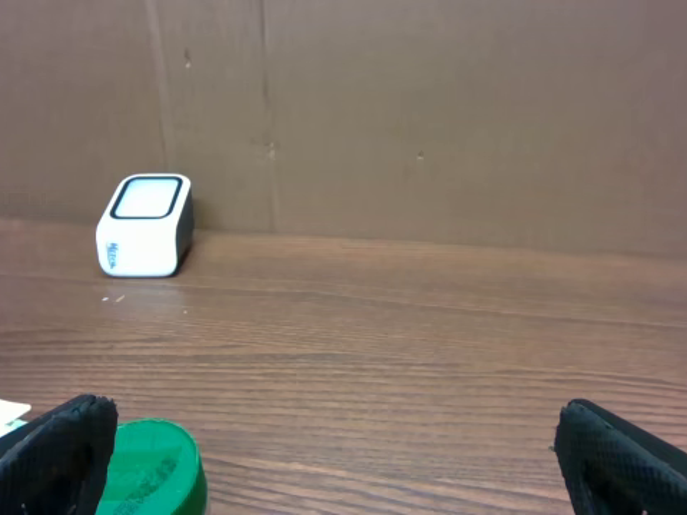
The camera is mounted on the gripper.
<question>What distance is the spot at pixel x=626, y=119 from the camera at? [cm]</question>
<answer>53.1cm</answer>
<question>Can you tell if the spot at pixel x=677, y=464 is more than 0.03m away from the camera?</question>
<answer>Yes</answer>
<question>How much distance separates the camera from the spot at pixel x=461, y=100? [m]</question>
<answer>0.545m</answer>
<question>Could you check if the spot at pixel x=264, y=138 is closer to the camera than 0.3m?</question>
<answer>No</answer>
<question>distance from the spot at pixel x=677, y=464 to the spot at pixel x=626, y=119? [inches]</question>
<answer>22.5in</answer>
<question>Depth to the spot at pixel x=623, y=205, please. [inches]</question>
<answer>22.6in</answer>
